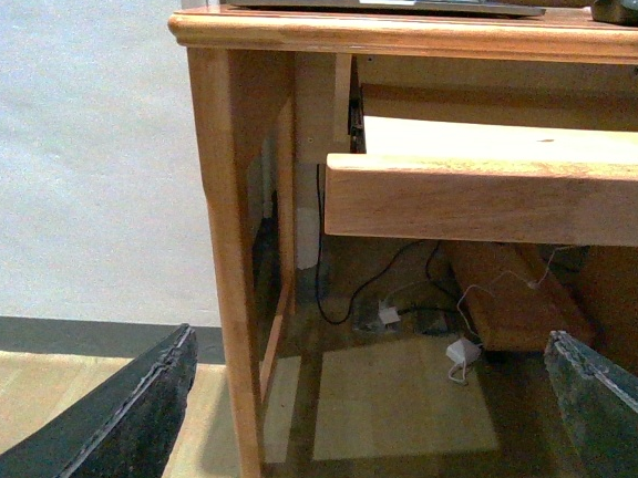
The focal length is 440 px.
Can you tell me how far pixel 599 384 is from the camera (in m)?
0.080

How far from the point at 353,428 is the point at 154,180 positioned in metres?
0.607

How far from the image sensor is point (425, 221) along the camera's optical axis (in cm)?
26.2

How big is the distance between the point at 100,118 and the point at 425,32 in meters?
0.578

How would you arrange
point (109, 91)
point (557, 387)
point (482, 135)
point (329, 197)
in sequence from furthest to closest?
point (109, 91) > point (482, 135) > point (329, 197) > point (557, 387)

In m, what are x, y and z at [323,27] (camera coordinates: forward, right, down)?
(0.365, 0.004, -0.173)

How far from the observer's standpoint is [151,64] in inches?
27.01

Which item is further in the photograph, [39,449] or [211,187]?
[211,187]

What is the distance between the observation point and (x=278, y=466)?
80.1 cm

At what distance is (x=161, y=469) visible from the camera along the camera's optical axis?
85 millimetres

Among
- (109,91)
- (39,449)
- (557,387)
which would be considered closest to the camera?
(39,449)

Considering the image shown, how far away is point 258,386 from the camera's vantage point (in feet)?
2.162

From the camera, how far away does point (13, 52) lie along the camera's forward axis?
69.1 centimetres

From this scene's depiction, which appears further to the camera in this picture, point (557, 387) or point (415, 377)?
point (415, 377)

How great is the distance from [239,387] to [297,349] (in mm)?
441

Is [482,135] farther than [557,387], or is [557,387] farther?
[482,135]

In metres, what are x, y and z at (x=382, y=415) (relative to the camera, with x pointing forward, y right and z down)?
(0.899, 0.132, 0.366)

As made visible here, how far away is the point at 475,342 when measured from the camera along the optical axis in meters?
1.086

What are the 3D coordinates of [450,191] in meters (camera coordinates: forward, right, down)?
(0.251, 0.075, -0.027)

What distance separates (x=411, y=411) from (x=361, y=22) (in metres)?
0.780

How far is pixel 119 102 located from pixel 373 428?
29.67 inches

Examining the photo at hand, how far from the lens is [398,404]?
92.5cm

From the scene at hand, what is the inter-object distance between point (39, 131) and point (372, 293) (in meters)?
0.875
